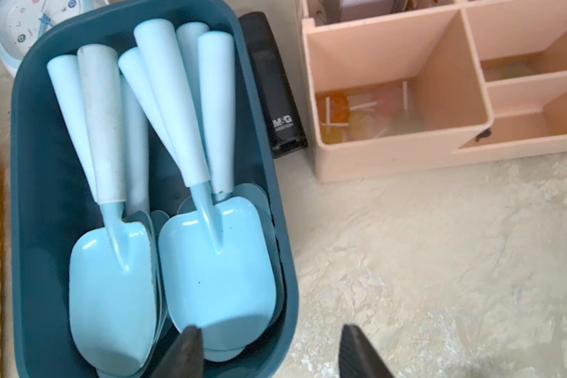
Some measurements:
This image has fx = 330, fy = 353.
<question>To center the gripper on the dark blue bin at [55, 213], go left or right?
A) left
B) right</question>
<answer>A)</answer>
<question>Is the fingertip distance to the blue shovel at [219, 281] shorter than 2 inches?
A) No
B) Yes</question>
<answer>A)</answer>
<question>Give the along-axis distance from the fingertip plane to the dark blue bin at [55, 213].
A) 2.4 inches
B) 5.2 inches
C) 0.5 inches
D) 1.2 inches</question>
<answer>B)</answer>
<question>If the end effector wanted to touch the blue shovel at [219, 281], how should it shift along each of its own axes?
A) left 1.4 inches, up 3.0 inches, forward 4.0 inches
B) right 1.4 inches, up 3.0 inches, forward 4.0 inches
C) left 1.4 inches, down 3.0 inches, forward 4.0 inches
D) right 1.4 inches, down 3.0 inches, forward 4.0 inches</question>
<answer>C)</answer>
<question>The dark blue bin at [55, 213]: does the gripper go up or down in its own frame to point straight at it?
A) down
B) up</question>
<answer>A)</answer>
